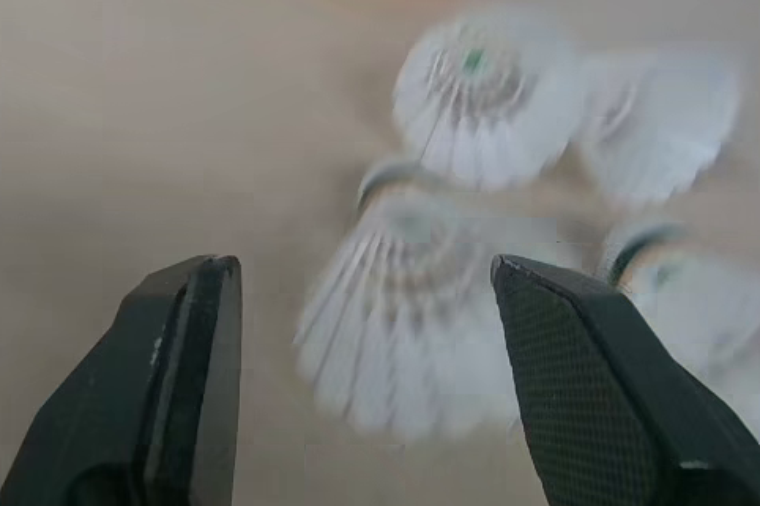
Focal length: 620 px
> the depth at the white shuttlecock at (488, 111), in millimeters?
208
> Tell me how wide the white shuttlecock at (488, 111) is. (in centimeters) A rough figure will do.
6
